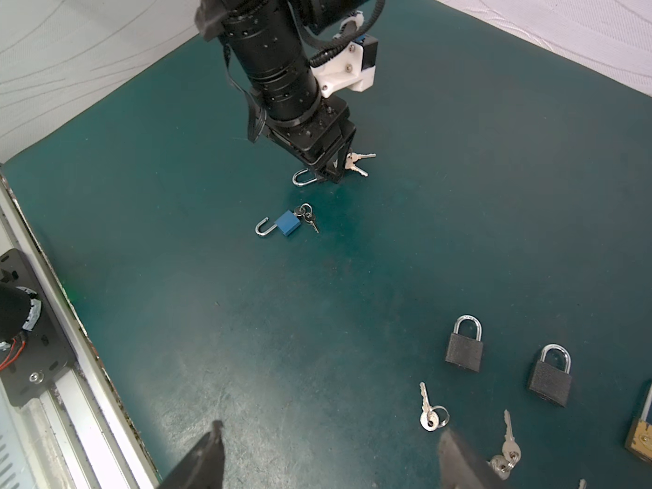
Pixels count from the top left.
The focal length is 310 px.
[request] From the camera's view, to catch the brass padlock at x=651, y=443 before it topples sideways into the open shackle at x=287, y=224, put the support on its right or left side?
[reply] left
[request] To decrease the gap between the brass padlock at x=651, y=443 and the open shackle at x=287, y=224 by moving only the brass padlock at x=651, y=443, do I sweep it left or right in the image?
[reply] left
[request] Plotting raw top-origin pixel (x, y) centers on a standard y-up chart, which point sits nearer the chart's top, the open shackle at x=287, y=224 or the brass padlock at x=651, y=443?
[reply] the brass padlock
